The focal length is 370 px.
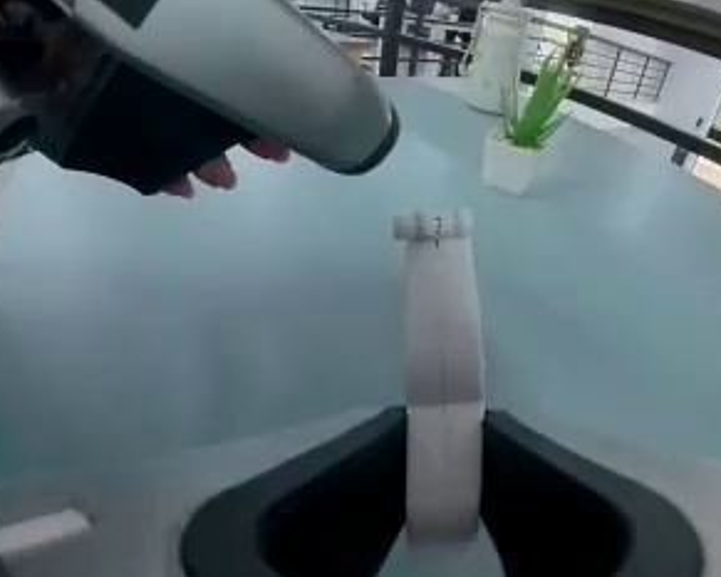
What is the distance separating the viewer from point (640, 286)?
22.1 centimetres

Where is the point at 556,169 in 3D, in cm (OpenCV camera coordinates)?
(21.4, -12.9, 36.3)

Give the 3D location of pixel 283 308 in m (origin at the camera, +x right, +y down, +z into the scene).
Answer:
(-0.040, 0.011, 0.203)

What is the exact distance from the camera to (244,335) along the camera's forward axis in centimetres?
18.8

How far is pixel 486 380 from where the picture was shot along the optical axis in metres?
0.171

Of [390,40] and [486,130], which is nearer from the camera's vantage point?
[486,130]

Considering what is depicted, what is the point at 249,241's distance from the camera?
24.3cm

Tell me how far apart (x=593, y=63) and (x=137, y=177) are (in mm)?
5692

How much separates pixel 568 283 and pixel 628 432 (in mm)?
107

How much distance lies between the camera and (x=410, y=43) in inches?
42.21

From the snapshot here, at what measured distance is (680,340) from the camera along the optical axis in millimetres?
183

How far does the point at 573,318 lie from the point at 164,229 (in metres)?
0.266

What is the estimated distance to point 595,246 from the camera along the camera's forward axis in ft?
0.837

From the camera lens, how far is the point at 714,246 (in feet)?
0.871

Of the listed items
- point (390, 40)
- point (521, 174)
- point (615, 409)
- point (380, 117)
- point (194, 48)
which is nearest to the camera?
point (194, 48)

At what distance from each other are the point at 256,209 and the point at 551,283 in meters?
0.210

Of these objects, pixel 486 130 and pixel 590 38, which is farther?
pixel 590 38

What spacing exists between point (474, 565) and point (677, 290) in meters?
0.237

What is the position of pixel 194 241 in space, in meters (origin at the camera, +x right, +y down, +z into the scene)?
(-0.106, -0.028, 0.239)

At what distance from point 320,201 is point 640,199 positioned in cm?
33.6

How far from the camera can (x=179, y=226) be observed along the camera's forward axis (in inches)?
9.88

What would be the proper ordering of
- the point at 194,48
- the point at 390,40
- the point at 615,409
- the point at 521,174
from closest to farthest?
the point at 194,48
the point at 615,409
the point at 521,174
the point at 390,40
